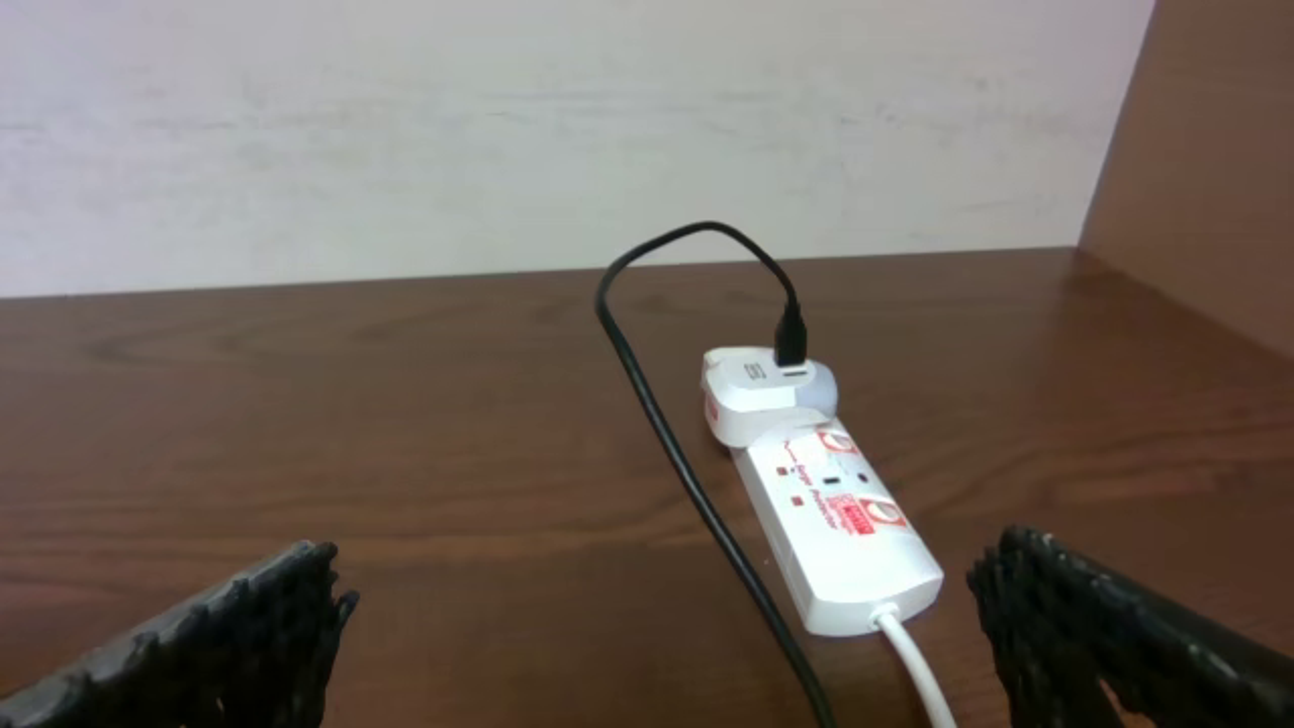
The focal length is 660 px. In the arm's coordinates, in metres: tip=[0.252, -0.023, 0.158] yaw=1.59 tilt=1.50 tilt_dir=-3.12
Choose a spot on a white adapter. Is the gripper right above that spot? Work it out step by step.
White adapter: pixel (765, 389)
Where the gripper would land: below the picture
Gap right in the picture ≈ 0.067 m
Gap up in the picture ≈ 0.248 m
Picture right, in the arm's axes = (cos(yaw), sin(yaw)) = (cos(1.59), sin(1.59)) = (-0.019, 1.000)
Picture up, in the arm's axes = (-sin(yaw), cos(yaw)) = (-1.000, -0.019)
Move = gap right · picture right + gap up · picture up = 0.067 · (-0.019, 1.000) + 0.248 · (-1.000, -0.019) = (-0.249, 0.062) m
New position = tip + move = (0.252, -0.023) + (-0.249, 0.062) = (0.003, 0.039) m
Length of the move = √((-0.249)² + 0.062²) = 0.257 m
Lined up (within 0.02 m)? 0.257 ≥ 0.02, so no
